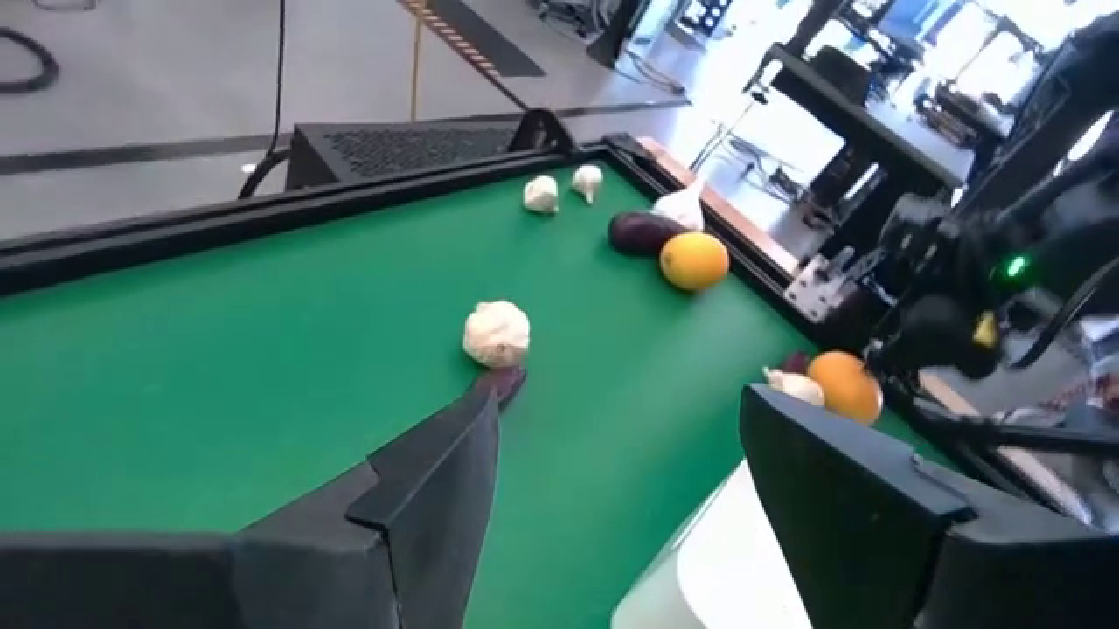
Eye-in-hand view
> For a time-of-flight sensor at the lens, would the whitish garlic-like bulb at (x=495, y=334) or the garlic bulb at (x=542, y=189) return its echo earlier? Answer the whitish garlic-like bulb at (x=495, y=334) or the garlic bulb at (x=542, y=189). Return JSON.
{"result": "the whitish garlic-like bulb"}
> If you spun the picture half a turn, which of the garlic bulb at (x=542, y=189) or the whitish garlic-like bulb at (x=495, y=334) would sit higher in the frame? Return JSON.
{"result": "the whitish garlic-like bulb"}
